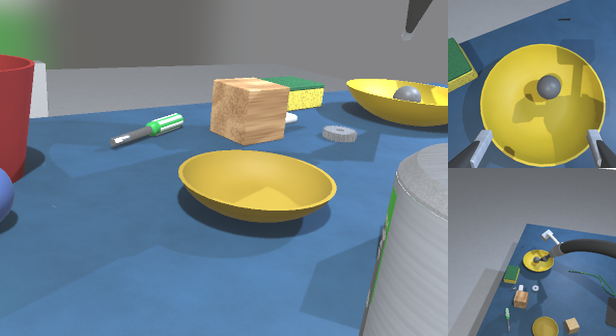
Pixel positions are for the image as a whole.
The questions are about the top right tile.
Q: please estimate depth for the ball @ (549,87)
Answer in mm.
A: 220 millimetres
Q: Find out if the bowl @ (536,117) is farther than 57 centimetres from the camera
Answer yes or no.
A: no
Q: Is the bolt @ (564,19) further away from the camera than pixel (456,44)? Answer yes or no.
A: yes
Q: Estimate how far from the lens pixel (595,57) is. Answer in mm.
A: 285 millimetres
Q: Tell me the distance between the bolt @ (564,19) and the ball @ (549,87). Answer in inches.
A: 7.0 inches
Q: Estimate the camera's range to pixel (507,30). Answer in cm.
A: 30.8 centimetres
